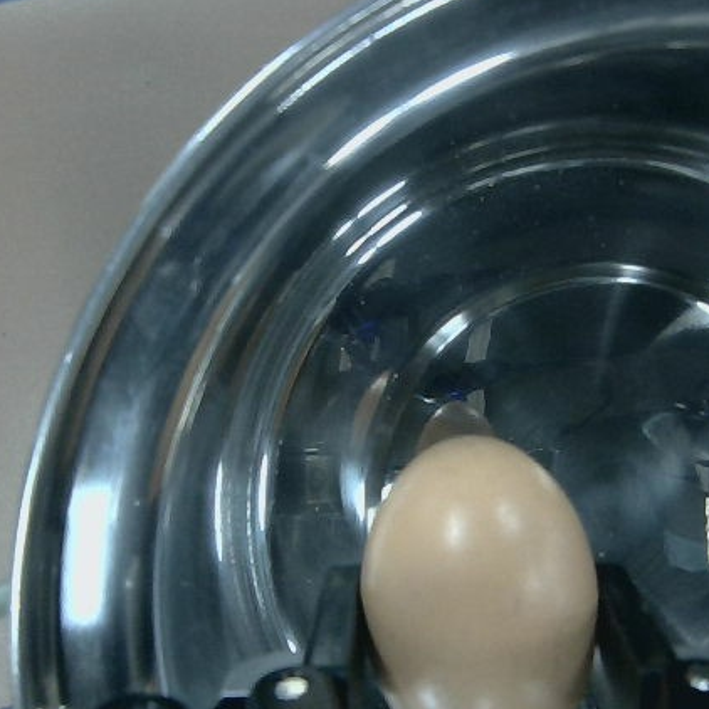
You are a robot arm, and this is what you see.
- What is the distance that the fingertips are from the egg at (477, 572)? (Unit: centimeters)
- ~3.0 cm
